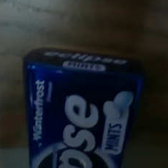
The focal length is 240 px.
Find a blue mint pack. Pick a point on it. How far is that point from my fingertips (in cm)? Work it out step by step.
Where the fingertips would meet: at (96, 158), depth: about 9.9 cm
Blue mint pack: at (81, 134), depth: about 8.0 cm
Ahead = object depth - fingertip depth = 8.0 - 9.9 = -1.9 cm
Right of the fingertips: about -0.5 cm
Down from the fingertips: about -1.4 cm
Total distance = sqrt(ahead^2 + right^2 + down^2) = sqrt((-1.9)^2 + (-0.5)^2 + (-1.4)^2) = 2.4 cm
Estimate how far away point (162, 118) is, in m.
0.102
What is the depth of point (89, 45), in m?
0.093
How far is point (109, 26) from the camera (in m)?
0.090
